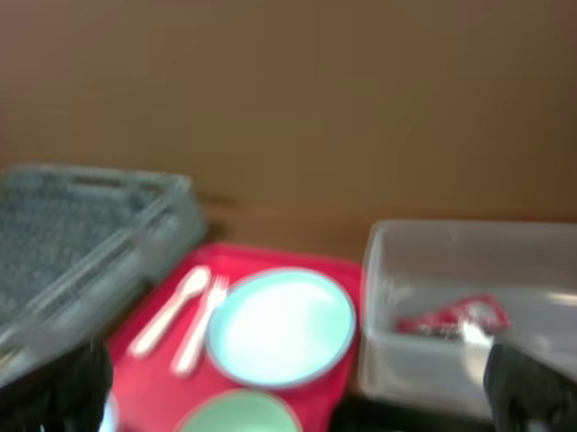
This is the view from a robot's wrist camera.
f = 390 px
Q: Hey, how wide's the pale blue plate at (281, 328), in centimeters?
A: 18.1
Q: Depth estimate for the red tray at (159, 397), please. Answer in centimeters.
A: 43.8
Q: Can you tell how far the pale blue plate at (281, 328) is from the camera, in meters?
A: 0.495
